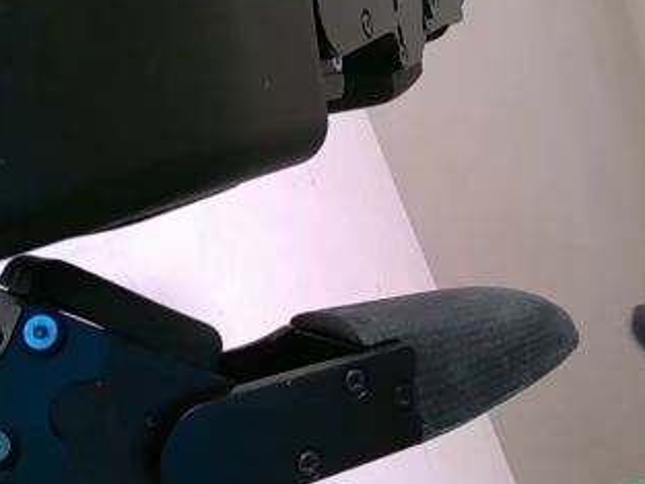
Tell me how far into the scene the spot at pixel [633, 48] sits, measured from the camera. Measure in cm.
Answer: 65.1
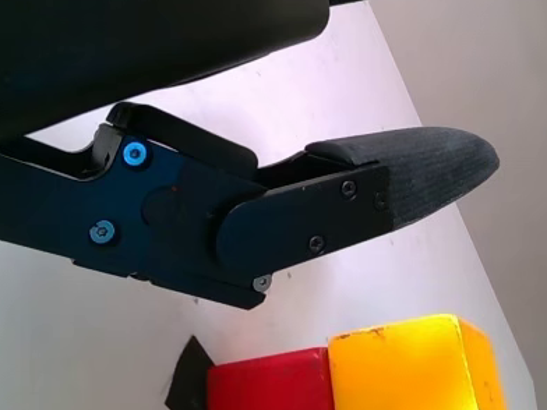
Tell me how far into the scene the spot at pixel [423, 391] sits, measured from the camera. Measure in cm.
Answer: 16.9
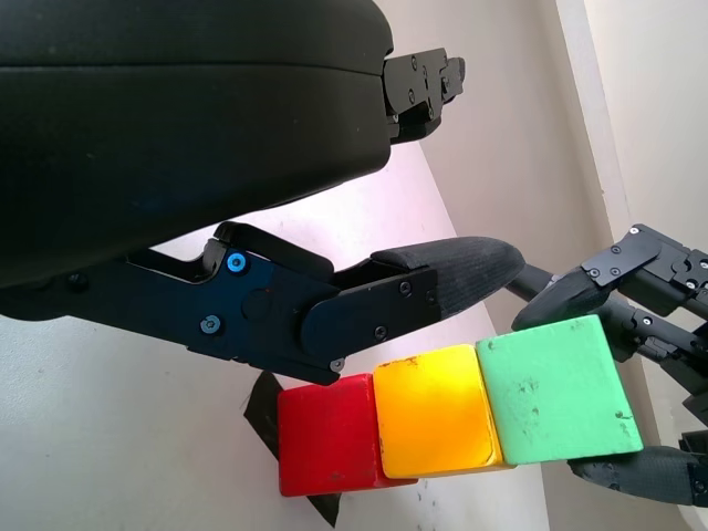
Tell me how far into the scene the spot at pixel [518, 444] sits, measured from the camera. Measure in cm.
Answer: 15.5
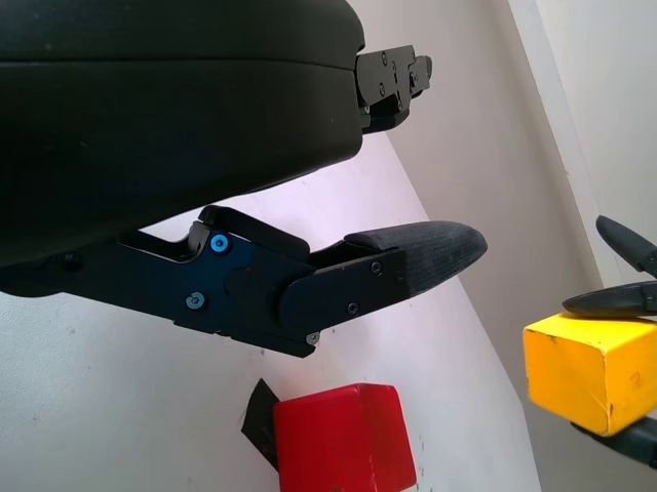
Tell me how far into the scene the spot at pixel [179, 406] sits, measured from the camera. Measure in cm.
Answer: 15.4
